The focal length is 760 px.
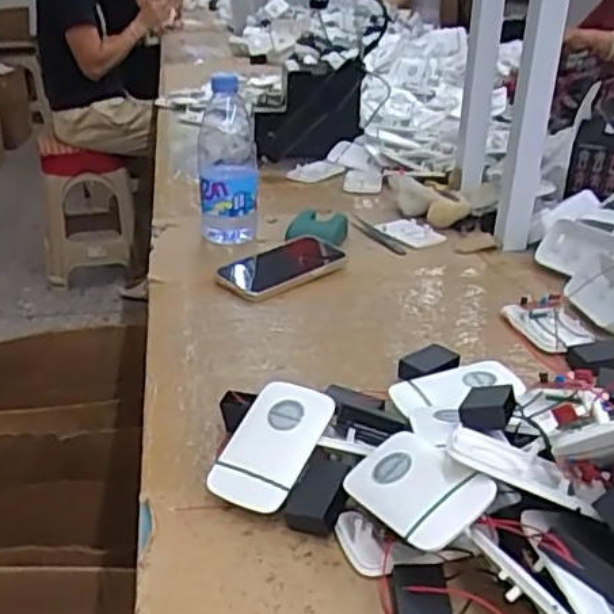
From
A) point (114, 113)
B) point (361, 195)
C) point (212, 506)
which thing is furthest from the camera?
point (114, 113)

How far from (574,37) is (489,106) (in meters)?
0.737

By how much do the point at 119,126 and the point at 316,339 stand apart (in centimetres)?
194.9

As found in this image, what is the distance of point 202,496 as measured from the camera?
19.53 inches

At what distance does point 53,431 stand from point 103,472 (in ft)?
0.353

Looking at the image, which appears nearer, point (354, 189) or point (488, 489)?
point (488, 489)

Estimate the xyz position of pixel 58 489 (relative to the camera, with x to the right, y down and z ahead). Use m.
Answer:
(-0.425, 0.313, 1.261)

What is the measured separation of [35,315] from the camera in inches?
94.14

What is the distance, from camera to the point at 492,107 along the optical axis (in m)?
1.616

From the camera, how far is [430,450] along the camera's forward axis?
0.473 m

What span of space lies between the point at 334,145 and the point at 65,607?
819 millimetres

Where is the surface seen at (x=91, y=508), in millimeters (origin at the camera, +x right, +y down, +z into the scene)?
(-368, 345, 1258)

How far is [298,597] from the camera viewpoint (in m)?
0.426

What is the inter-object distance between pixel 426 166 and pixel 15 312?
1655mm

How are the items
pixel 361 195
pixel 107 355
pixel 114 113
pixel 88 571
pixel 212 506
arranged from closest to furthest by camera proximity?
pixel 212 506 < pixel 88 571 < pixel 361 195 < pixel 107 355 < pixel 114 113

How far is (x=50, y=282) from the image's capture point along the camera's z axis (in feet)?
8.725

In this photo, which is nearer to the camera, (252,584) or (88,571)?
(252,584)

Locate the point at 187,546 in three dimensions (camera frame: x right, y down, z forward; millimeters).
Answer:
(-74, 149, 460)

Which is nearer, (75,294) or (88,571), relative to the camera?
(88,571)

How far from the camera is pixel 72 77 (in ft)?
7.954

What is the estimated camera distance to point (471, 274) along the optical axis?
868mm

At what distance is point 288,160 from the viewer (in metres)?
1.265

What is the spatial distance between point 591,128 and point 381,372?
57.9 centimetres
